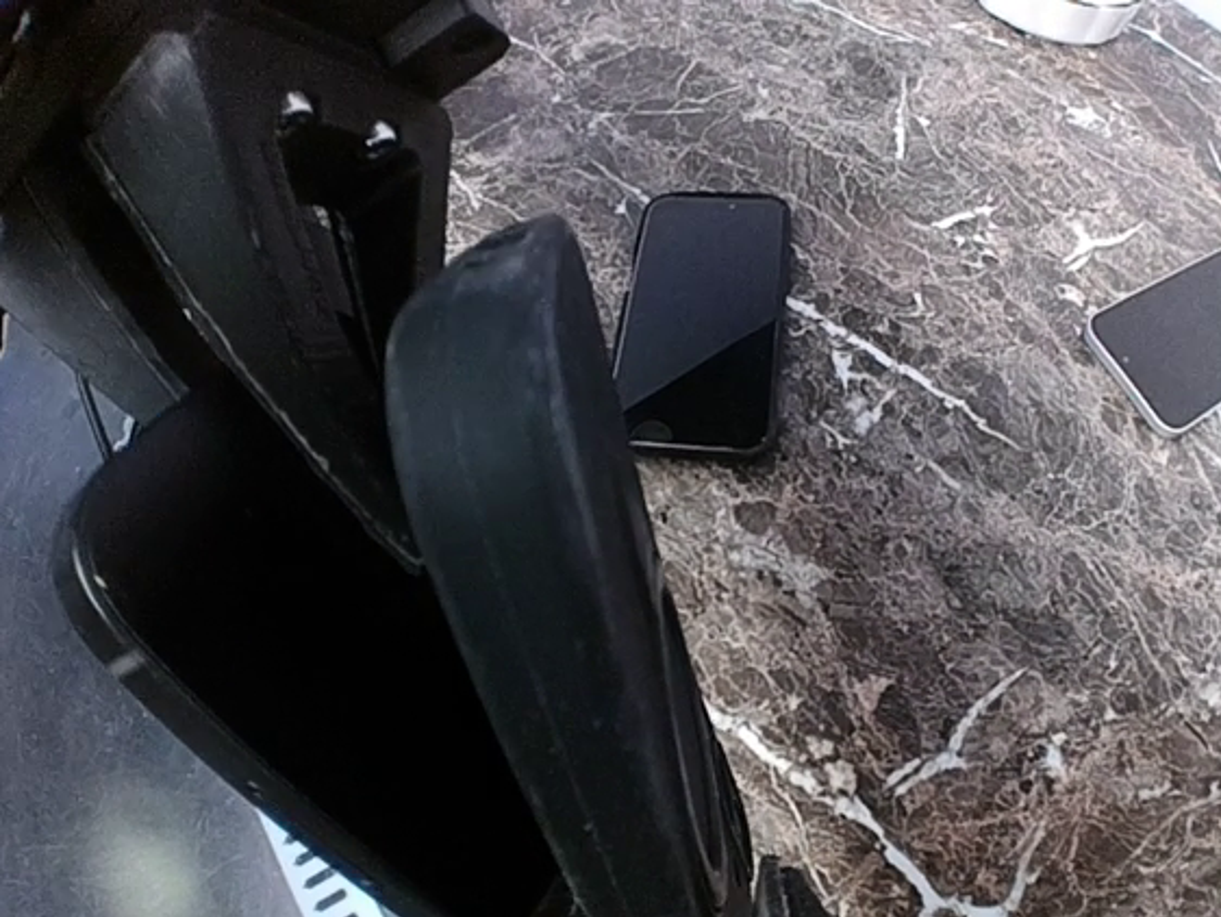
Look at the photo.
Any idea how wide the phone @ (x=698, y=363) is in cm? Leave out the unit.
7.3
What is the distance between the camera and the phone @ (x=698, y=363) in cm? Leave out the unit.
32.4
